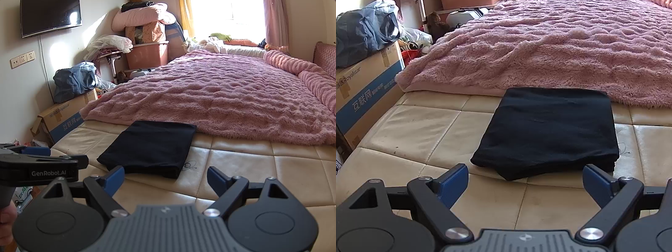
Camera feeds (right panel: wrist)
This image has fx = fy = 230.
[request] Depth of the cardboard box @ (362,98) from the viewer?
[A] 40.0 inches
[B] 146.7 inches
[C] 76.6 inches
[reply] A
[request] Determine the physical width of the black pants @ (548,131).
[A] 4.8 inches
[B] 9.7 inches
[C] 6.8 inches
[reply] B
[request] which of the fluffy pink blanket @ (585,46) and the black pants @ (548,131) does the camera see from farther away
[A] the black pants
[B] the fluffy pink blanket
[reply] B
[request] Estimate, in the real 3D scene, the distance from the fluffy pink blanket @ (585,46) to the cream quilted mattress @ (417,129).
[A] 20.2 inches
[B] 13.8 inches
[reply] A
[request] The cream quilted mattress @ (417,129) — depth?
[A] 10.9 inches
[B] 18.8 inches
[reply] B
